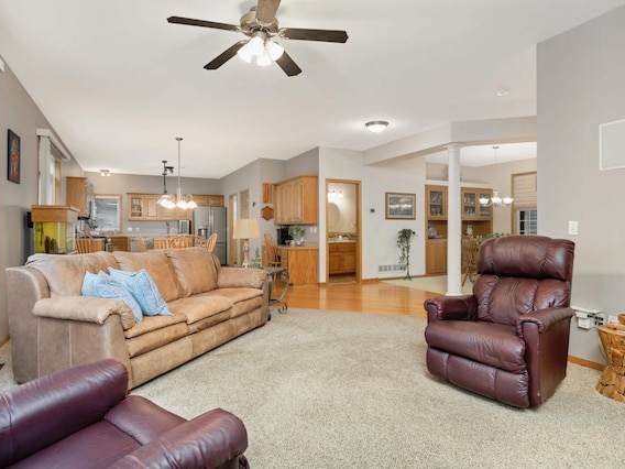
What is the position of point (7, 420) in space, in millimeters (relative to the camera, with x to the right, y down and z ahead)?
(-919, 559, 1138)

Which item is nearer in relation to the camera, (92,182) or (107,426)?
(107,426)

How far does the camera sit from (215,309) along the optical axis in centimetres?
336

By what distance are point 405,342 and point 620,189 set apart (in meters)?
2.19

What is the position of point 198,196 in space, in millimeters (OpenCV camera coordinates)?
(-3402, -1141, 11095)

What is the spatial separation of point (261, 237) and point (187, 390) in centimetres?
566

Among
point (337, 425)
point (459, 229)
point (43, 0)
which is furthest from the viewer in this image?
point (459, 229)

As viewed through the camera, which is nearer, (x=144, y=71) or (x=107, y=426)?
(x=107, y=426)

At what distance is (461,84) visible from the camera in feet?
13.4

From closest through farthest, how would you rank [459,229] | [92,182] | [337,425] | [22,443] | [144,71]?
[22,443] < [337,425] < [144,71] < [459,229] < [92,182]

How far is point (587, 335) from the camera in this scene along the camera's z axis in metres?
2.94

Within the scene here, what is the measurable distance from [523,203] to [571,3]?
283 inches

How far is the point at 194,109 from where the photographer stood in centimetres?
495

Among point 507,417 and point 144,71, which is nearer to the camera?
point 507,417

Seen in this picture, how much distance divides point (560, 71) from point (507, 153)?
556 centimetres

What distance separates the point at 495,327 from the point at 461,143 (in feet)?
12.7

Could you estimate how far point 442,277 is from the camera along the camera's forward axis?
8077 millimetres

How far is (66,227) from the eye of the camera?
441cm

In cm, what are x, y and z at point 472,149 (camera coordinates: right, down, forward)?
(347, -184, 777)

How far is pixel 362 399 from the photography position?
7.96 ft

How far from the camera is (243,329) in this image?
12.5ft

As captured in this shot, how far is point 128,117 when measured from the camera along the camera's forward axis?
5324 mm

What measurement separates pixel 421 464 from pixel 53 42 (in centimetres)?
417
